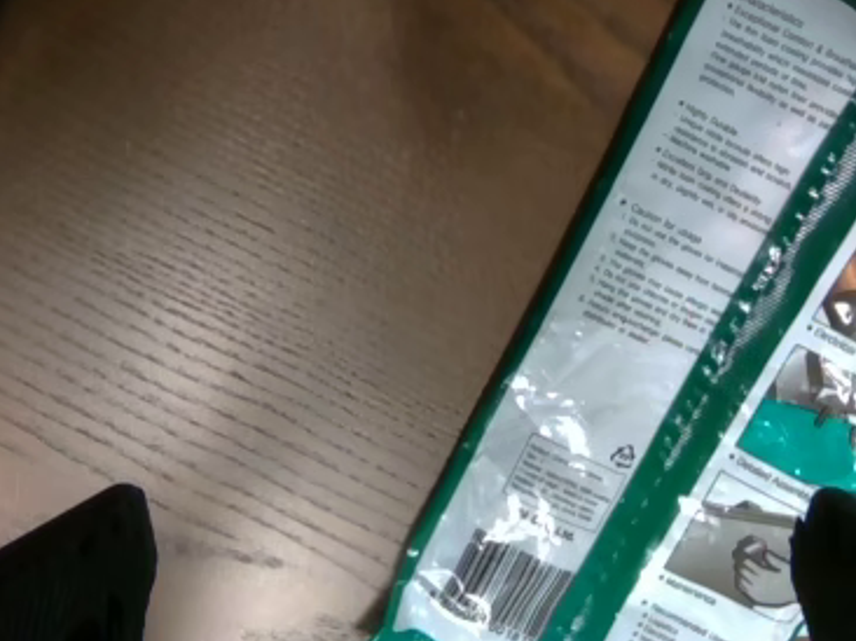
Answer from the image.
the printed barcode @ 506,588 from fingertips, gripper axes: 13 millimeters to the right, 136 millimeters down and 107 millimeters forward
